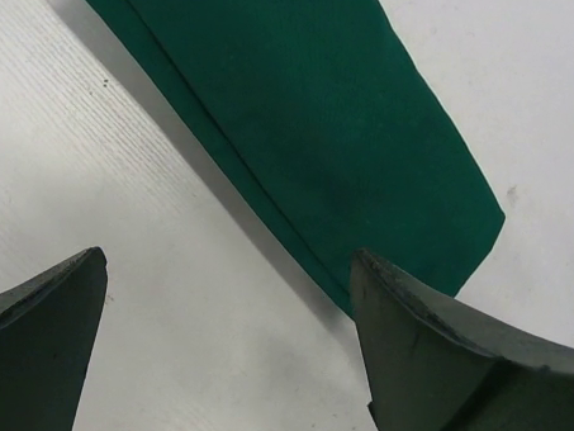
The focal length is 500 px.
The surface at (x=198, y=53) sits 285 millimeters from the camera.
The distance from the camera to the surface at (x=293, y=20) is 301 millimeters.
Measured point to point, the surface at (x=72, y=18) and the surface at (x=50, y=244) are 135 millimeters apart.
